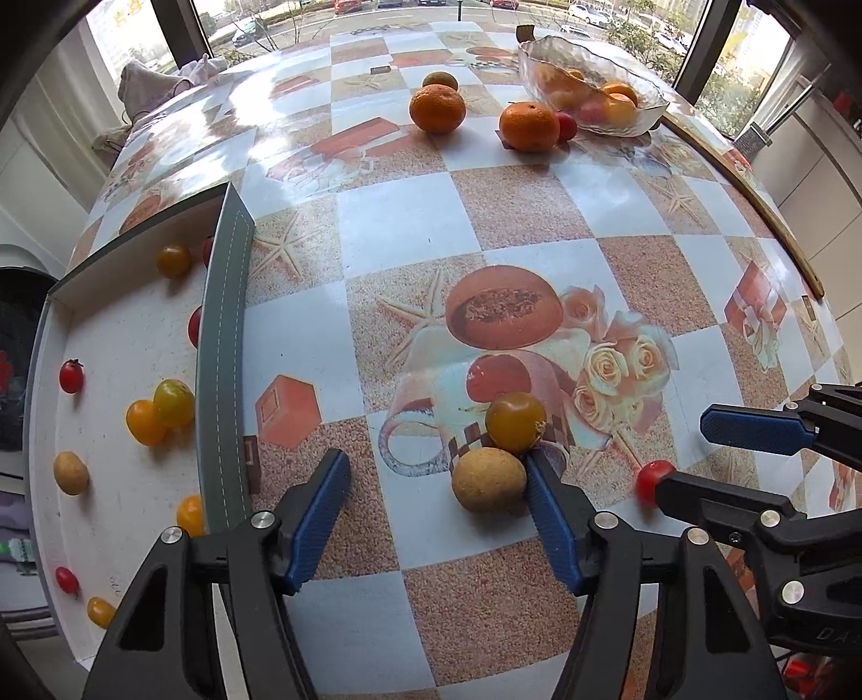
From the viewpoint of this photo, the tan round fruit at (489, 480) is 104 mm away.
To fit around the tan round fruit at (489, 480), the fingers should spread 26 mm.
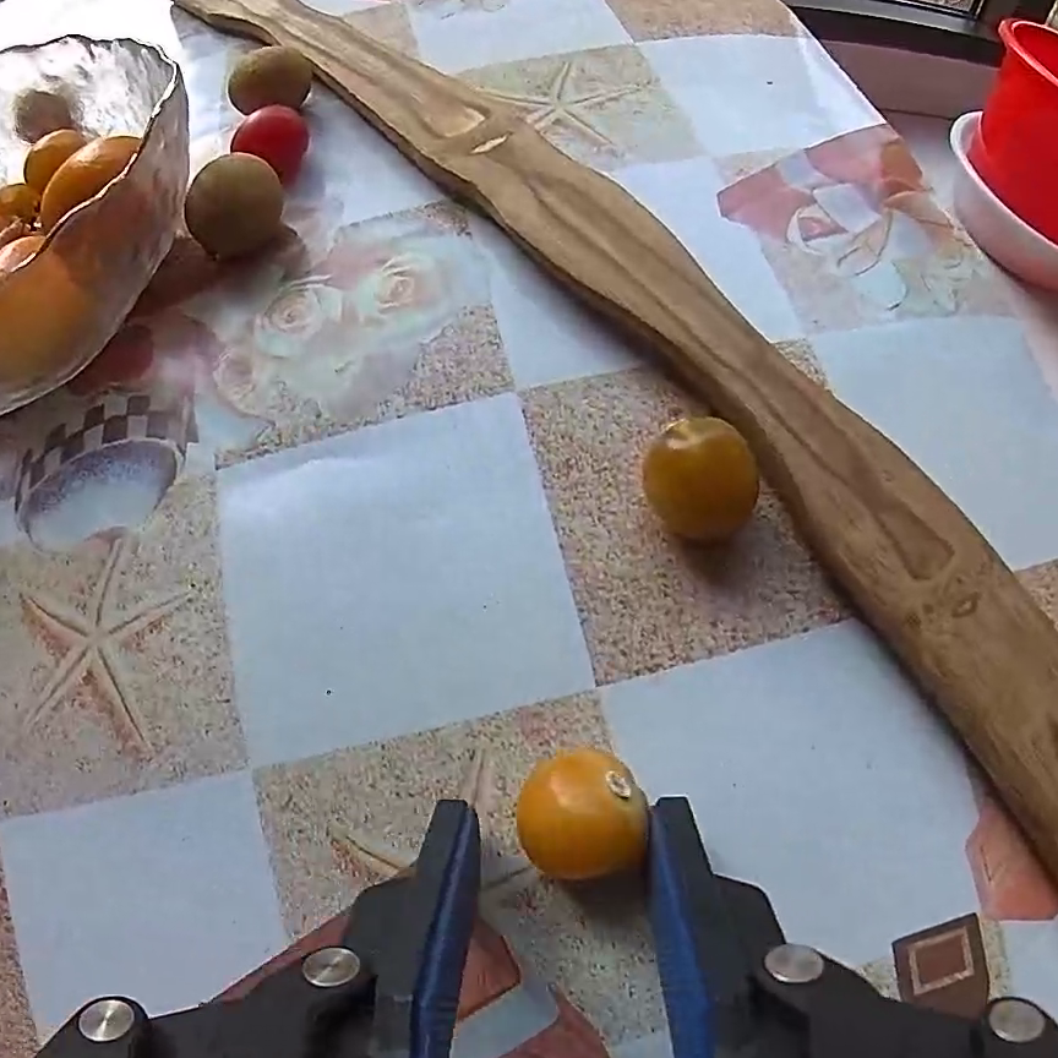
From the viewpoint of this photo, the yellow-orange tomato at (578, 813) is 112 mm away.
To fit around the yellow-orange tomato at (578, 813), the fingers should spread 20 mm.
